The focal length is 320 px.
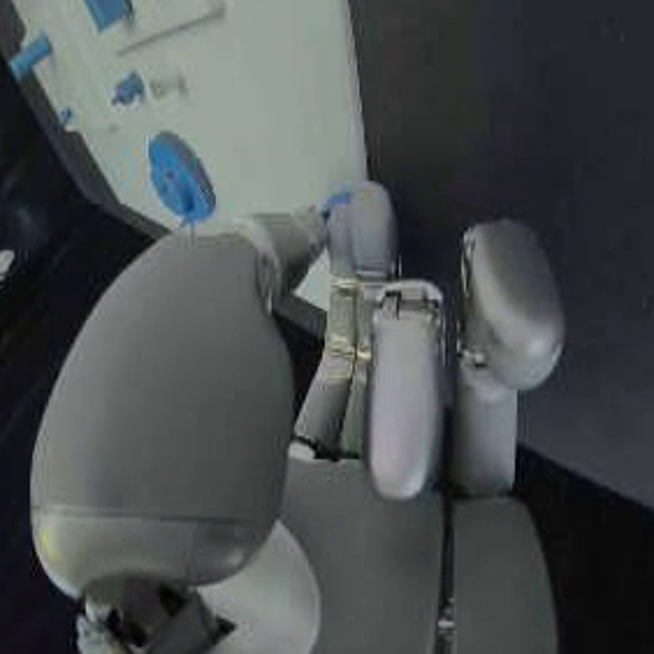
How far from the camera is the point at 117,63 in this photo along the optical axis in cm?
14.5

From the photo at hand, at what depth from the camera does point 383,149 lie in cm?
11.9

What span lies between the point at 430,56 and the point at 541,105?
0.04 meters

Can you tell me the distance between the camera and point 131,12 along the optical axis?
3.87 inches

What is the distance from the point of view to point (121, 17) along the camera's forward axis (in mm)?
95

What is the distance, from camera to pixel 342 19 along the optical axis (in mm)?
86

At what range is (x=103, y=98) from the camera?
0.591 feet

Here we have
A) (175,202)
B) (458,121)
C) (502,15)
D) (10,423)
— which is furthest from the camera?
(10,423)

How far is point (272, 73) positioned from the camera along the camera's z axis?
112 mm

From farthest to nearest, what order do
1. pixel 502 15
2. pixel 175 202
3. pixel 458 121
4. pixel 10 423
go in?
pixel 10 423
pixel 175 202
pixel 458 121
pixel 502 15

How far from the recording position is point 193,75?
0.425ft

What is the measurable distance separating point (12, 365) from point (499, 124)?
1285 mm

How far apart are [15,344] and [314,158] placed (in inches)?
49.62

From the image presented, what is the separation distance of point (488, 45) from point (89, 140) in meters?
0.39

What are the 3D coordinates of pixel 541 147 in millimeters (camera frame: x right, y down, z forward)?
(75, -45, 87)

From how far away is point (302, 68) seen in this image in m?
0.10

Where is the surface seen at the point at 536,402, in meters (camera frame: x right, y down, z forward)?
(0.143, 0.044, 0.189)

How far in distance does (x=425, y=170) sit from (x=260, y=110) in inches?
3.07

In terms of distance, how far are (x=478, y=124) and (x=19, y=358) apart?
49.64 inches

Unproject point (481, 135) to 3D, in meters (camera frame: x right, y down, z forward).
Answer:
(0.056, -0.051, 0.096)

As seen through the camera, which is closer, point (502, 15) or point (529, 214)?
point (502, 15)

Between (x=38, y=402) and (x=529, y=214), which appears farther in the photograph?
(x=38, y=402)

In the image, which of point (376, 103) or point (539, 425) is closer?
point (376, 103)
